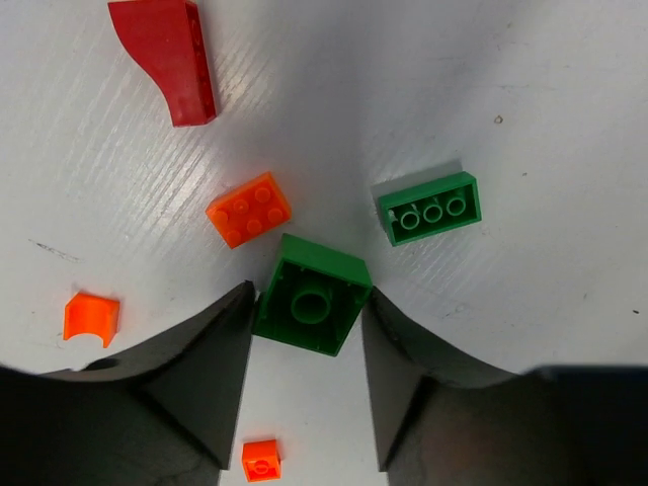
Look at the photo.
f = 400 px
[INFO] pixel <330, 97> distance to camera (cm): 12.4
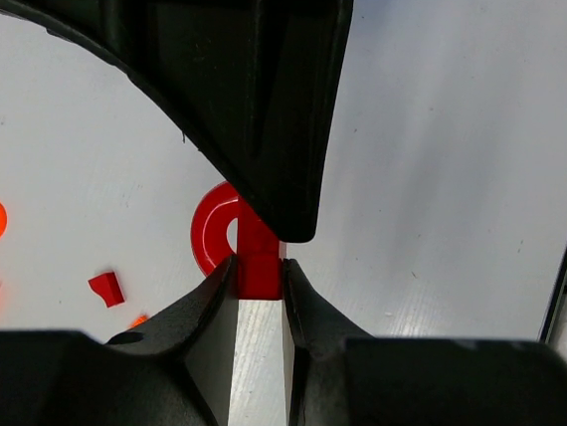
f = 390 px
[INFO] pixel <5, 272> distance to camera (cm): 38.8
